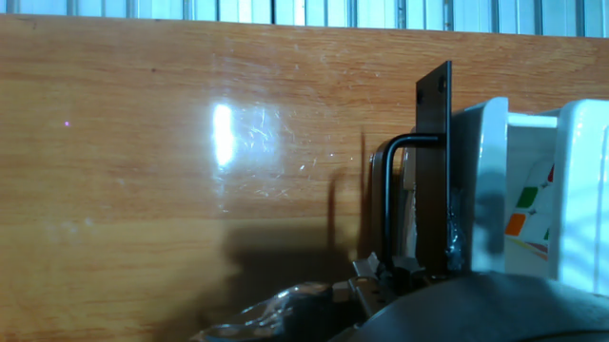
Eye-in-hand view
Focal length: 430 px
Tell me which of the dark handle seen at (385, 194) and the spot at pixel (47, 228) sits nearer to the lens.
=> The dark handle seen at (385, 194).
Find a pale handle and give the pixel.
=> Pale handle not found.
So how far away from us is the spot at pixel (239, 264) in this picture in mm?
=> 357 mm.
